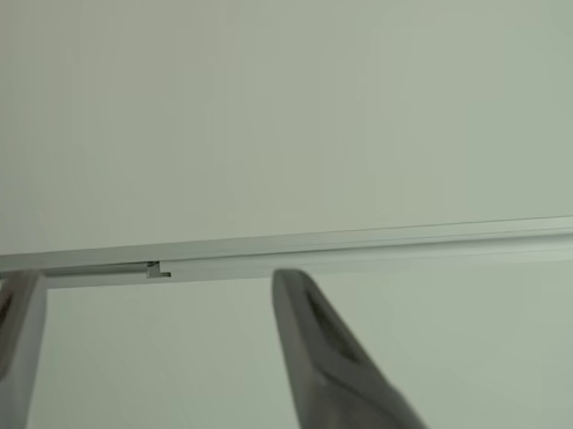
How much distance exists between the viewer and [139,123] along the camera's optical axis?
21.04 inches

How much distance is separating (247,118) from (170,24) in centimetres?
11.6

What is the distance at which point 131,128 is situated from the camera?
53.6 centimetres

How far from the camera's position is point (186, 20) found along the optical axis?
0.484 metres

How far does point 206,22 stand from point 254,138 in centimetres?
12.3

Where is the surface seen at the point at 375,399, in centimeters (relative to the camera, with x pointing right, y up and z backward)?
(1.1, -2.4, -7.9)

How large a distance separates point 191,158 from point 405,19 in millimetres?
232

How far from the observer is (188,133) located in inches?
21.59

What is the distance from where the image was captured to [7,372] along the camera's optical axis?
0.258 ft

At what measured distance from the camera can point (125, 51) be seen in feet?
1.618

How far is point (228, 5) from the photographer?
1.589 feet

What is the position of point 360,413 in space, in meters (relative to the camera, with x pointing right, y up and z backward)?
(0.009, -0.026, -0.078)

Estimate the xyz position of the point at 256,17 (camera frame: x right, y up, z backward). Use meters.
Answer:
(-0.027, 0.170, -0.497)

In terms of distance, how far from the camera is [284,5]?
0.495 m

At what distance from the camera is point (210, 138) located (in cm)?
55.4
